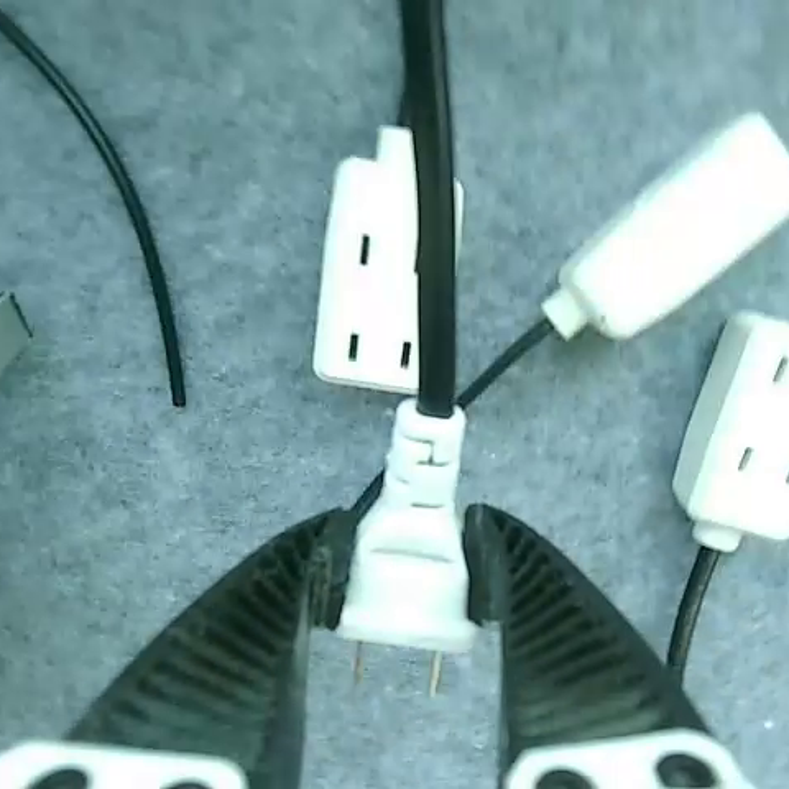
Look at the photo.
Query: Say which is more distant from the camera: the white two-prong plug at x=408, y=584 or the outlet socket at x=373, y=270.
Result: the outlet socket
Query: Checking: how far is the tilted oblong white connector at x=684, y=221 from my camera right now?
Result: That's 15.1 centimeters.
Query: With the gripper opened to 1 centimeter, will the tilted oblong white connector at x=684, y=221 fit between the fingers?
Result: no
